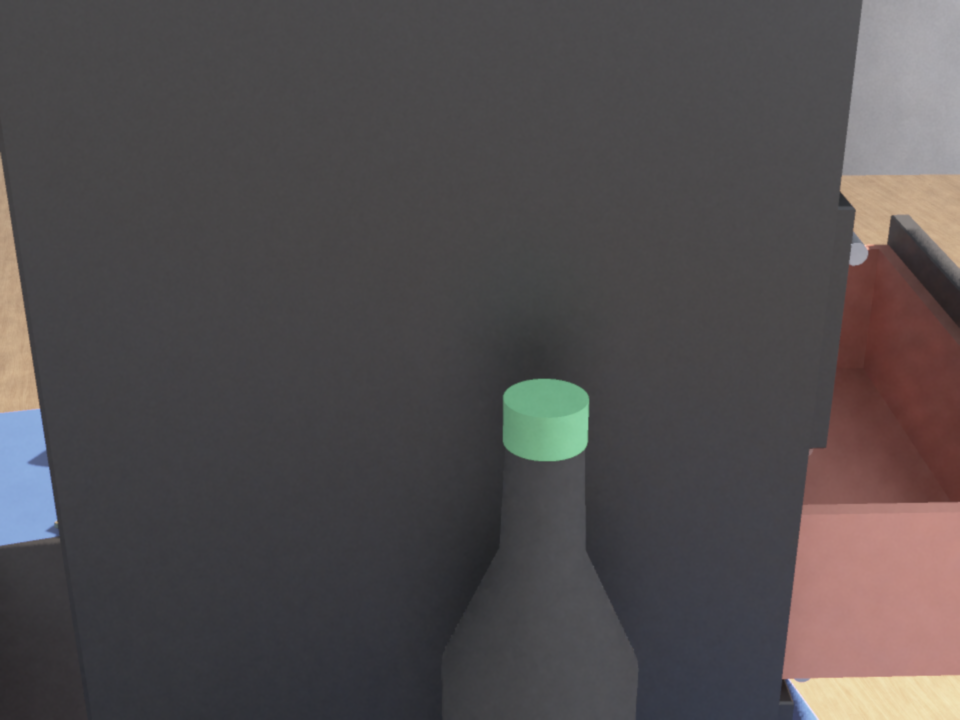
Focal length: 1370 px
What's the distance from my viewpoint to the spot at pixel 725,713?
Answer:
600mm
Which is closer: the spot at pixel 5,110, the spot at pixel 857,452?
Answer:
the spot at pixel 5,110
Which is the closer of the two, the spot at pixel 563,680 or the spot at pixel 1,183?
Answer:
the spot at pixel 563,680
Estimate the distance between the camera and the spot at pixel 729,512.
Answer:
555mm
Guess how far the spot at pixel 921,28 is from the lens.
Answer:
490mm
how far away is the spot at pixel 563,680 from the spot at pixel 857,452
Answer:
358mm
